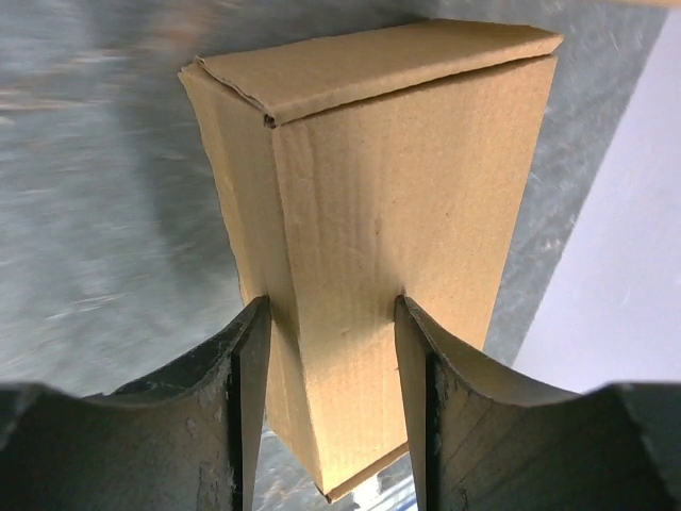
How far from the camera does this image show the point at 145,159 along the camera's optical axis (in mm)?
121

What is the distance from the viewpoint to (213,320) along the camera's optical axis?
166mm

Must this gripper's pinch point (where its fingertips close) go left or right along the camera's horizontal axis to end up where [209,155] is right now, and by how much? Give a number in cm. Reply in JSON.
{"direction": "left", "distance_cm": 3.8}

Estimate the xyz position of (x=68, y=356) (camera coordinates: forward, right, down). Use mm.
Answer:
(140, -92, 34)

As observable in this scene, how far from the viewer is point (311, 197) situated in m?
0.103

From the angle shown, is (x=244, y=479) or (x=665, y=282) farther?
(x=665, y=282)

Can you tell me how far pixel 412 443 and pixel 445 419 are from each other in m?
0.041

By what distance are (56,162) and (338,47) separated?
84 mm

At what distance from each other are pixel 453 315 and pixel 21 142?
0.517ft

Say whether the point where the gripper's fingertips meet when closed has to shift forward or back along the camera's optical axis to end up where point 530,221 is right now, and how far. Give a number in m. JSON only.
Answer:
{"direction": "forward", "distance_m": 0.115}

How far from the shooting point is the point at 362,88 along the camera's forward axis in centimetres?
9.7

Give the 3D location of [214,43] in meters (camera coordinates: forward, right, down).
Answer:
(0.115, -0.035, -0.059)

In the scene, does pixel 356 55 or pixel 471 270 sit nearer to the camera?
pixel 356 55

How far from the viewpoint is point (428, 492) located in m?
0.093

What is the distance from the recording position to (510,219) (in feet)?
0.551

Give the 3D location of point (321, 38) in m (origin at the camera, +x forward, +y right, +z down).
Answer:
(0.129, -0.005, -0.068)

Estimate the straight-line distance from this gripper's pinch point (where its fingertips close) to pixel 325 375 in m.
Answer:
0.024

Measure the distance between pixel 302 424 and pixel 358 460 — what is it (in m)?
0.040

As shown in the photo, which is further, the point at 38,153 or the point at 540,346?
the point at 540,346

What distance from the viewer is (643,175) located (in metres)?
0.286

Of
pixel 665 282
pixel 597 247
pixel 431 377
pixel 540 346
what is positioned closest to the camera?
pixel 431 377

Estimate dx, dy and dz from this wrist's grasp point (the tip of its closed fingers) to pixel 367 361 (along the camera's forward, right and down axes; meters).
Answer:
(0.002, 0.013, 0.020)

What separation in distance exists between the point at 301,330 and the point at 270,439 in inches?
5.40

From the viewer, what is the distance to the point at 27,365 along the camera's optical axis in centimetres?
13.3

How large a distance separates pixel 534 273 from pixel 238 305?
232 mm

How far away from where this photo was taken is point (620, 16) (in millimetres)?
207

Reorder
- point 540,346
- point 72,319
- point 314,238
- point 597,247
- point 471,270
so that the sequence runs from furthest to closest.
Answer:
point 540,346, point 597,247, point 471,270, point 72,319, point 314,238
